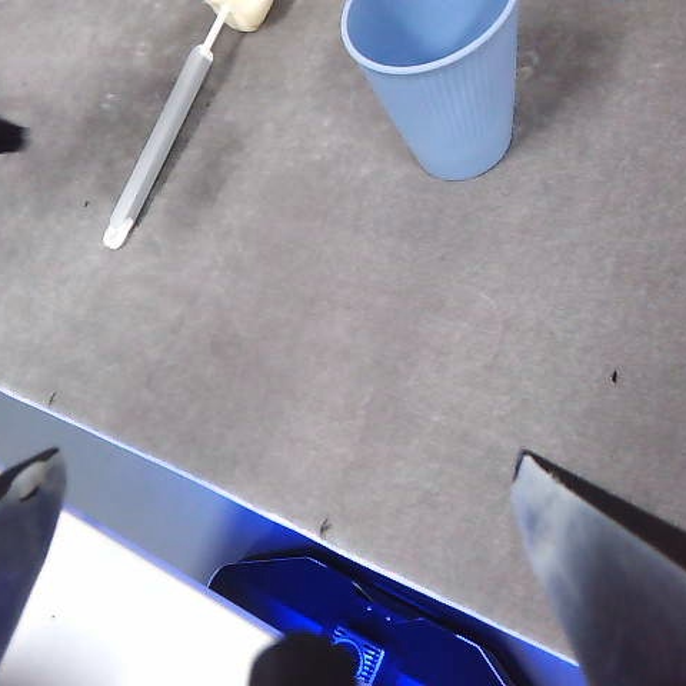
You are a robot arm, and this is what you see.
How far forward along the approach axis does the cup located at (448,106) sit relative to the gripper's fingertips?
Answer: Approx. 21.6 cm.
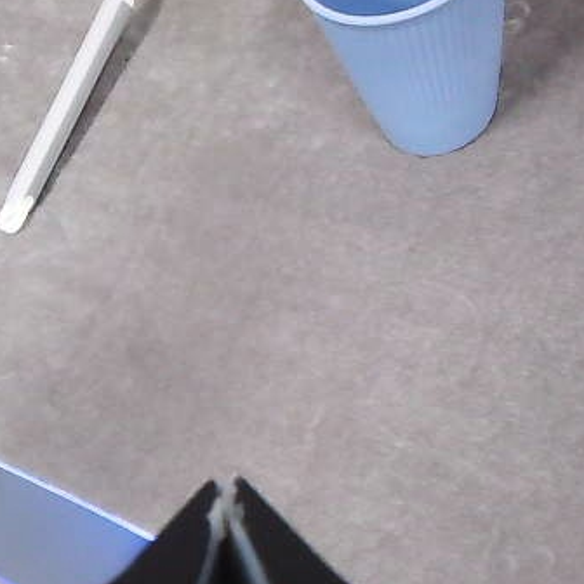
How far forward along the approach axis does the cup located at (381,19) sit relative to the gripper's fingertips?
Answer: Approx. 19.7 cm.
